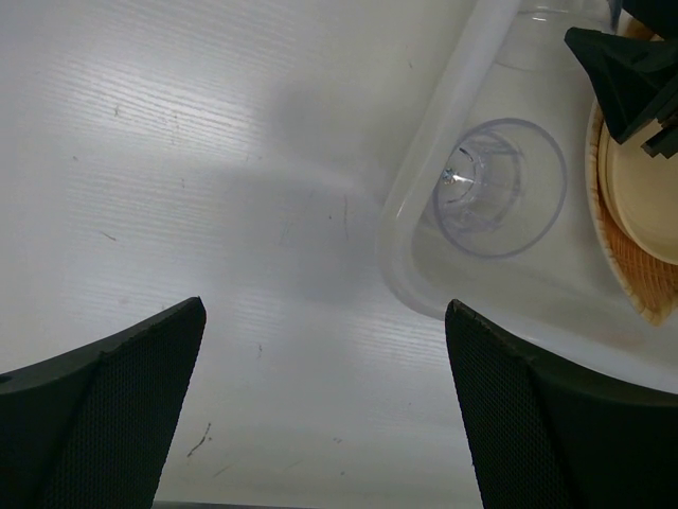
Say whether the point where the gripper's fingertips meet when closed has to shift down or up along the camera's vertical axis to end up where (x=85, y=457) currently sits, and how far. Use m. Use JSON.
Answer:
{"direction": "down", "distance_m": 0.022}

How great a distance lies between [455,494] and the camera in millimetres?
426

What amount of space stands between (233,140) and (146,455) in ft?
0.76

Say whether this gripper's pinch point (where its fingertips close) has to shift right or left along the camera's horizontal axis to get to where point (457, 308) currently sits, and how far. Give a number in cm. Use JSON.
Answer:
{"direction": "right", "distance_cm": 4.4}

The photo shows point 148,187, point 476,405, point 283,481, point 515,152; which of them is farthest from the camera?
point 283,481

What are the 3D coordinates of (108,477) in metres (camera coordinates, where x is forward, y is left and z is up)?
(0.088, 0.049, -0.047)

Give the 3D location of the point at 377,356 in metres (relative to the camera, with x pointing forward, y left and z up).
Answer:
(0.363, -0.034, -0.086)

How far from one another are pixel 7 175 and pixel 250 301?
0.609ft

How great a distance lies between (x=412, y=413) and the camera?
0.39 metres

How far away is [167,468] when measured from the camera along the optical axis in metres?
0.36

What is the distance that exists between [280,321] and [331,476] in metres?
0.17

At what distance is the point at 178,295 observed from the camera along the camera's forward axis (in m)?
0.32

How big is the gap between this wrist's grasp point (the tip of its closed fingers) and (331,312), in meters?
0.20

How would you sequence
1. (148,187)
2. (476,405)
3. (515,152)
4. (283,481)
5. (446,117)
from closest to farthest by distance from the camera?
(476,405)
(446,117)
(148,187)
(515,152)
(283,481)

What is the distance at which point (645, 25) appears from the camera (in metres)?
0.26

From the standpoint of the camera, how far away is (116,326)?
1.047 ft

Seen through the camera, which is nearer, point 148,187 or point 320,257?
point 148,187

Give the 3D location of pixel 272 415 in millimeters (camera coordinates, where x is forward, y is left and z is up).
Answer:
(364, 58, -137)

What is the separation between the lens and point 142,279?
0.31 m

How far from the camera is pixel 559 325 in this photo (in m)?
0.38

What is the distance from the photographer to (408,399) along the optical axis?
0.38 m

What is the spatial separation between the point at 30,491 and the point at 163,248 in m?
0.26

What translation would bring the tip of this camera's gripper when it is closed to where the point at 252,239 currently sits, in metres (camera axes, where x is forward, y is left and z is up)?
(0.167, 0.059, 0.031)

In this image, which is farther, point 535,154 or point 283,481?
point 283,481

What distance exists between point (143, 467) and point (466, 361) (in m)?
0.09

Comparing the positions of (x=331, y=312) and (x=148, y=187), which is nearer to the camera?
(x=148, y=187)

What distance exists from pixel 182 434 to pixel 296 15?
34.1 centimetres
